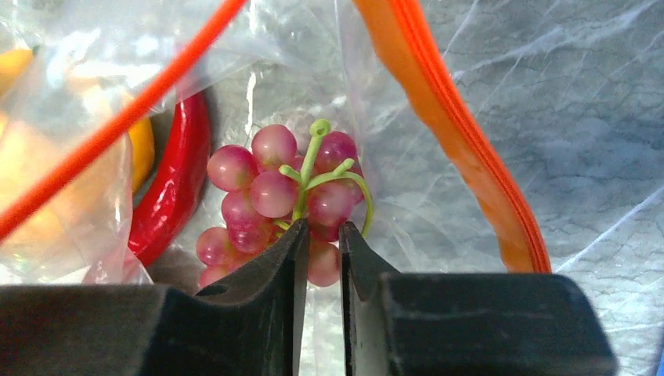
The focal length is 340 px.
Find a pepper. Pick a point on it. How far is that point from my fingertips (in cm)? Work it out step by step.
Where the fingertips would meet: at (325, 229), depth ≈ 14.9 cm
Pepper: at (164, 209), depth ≈ 17.2 cm
Ahead = object depth − fingertip depth = 17.2 − 14.9 = 2.3 cm
Right of the fingertips ≈ -8.3 cm
Down from the fingertips ≈ -0.7 cm
Distance = √(ahead² + right² + down²) = √(2.3² + (-8.3)² + (-0.7)²) = 8.6 cm
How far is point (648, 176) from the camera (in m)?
0.137
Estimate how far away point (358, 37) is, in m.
0.137
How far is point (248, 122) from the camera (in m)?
0.162
